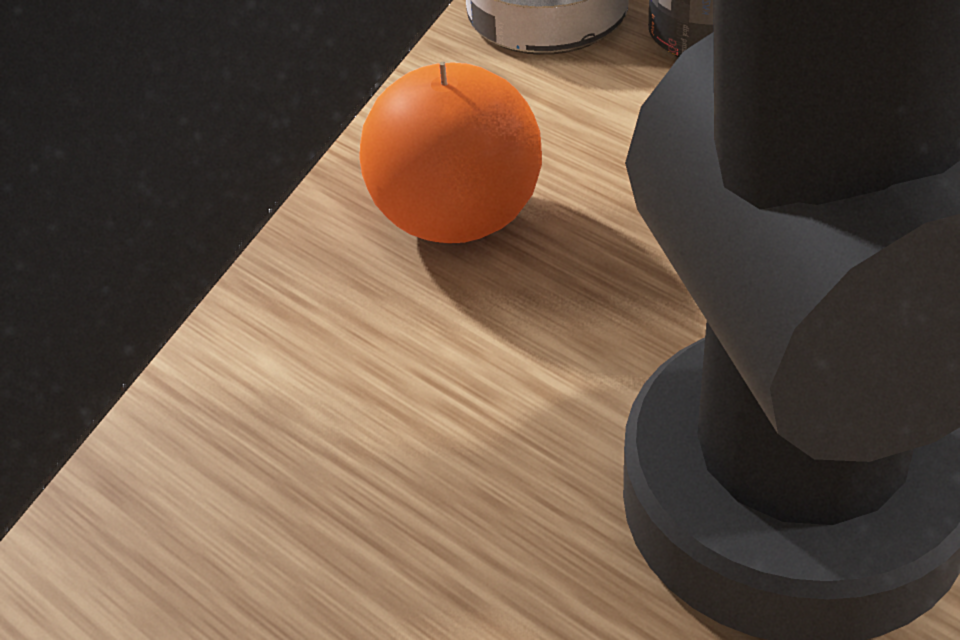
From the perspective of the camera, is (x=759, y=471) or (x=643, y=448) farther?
(x=643, y=448)

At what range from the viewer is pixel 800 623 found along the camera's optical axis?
17.14 inches

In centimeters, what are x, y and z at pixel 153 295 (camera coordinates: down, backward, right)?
(-0.4, -19.9, -4.8)

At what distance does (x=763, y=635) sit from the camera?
1.460 ft

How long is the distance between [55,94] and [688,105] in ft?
0.801

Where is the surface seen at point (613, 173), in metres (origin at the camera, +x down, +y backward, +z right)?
(-0.067, -0.626, 0.061)

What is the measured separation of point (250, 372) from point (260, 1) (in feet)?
1.237

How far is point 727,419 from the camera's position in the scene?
430 mm

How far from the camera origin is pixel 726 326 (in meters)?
0.375

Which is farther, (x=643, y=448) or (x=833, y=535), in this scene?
(x=643, y=448)

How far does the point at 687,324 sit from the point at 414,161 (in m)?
0.129

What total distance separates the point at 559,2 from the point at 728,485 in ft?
1.015

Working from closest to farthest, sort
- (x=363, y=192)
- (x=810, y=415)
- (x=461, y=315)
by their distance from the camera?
(x=810, y=415), (x=461, y=315), (x=363, y=192)

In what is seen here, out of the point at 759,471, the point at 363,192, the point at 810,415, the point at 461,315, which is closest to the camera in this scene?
the point at 810,415

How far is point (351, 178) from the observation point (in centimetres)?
63.5

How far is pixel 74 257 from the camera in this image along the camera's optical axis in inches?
7.33

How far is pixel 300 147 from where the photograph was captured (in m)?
0.204

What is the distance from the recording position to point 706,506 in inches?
17.60

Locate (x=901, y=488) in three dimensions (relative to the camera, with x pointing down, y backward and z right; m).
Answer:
(0.055, -0.447, 0.138)

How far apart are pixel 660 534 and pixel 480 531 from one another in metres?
0.072

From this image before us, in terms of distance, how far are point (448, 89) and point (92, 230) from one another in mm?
382

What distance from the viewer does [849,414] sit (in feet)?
1.222

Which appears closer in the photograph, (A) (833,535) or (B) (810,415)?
(B) (810,415)
